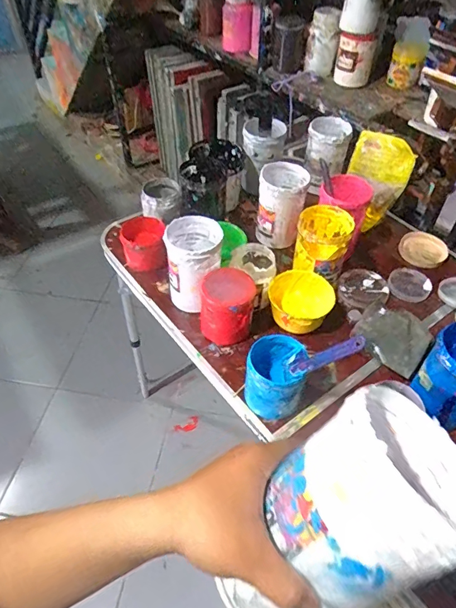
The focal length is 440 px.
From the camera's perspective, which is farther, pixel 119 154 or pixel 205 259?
pixel 119 154

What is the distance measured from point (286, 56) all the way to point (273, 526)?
4.910 feet

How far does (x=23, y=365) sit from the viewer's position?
179.9 cm

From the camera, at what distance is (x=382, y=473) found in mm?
212

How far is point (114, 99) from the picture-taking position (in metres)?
2.23

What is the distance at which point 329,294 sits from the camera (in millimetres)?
807

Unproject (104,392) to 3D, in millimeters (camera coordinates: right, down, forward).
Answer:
(-433, 312, 1531)

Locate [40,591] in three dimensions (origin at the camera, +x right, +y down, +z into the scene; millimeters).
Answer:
(-110, 169, 257)

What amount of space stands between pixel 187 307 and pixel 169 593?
2.748 ft

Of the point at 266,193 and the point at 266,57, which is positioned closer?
the point at 266,193

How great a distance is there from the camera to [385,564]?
0.22 meters

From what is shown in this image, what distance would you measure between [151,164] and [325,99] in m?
1.17

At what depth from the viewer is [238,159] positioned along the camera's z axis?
98.3cm

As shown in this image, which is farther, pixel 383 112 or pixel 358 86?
pixel 358 86

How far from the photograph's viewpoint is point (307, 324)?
742 mm

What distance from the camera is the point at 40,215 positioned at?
203.4cm

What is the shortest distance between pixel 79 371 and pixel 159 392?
0.55m

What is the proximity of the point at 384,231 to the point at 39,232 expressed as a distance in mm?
1692

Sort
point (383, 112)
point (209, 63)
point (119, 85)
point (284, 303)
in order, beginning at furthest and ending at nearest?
point (119, 85) > point (209, 63) > point (383, 112) > point (284, 303)

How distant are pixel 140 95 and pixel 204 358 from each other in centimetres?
194.5

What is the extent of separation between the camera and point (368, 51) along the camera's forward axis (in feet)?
4.24

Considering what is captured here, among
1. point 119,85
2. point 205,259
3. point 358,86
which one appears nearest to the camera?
point 205,259

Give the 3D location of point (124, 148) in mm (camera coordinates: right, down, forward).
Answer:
(-565, -846, 2374)
